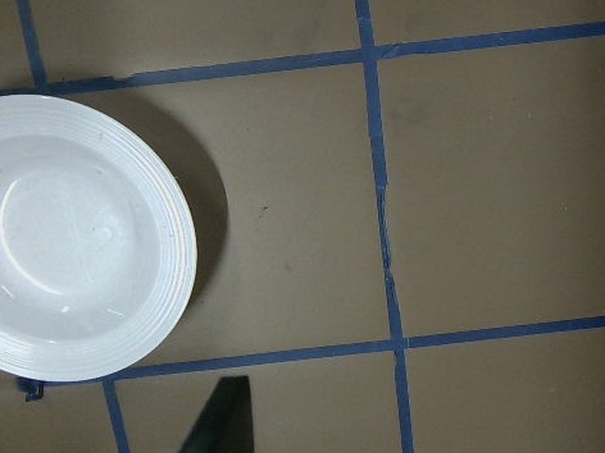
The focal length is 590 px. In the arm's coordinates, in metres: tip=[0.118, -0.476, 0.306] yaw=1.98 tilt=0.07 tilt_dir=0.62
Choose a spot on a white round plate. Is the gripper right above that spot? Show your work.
White round plate: at (83, 245)
Going straight down, the gripper lands at: (395, 182)
Gap right in the picture ≈ -0.244 m
Gap up in the picture ≈ -0.044 m
Picture right, in the arm's axes = (cos(yaw), sin(yaw)) = (cos(1.98), sin(1.98)) = (-0.398, 0.917)
Picture up, in the arm's axes = (-sin(yaw), cos(yaw)) = (-0.917, -0.398)
Move = gap right × picture right + gap up × picture up = -0.244 × (-0.398, 0.917) + (-0.044) × (-0.917, -0.398) = (0.137, -0.206) m
Target = tip + move = (0.118, -0.476) + (0.137, -0.206) = (0.255, -0.682) m
Distance to move = √(0.137² + (-0.206)²) = 0.247 m
Lined up (within 0.02 m)? 0.247 ≥ 0.02, so no
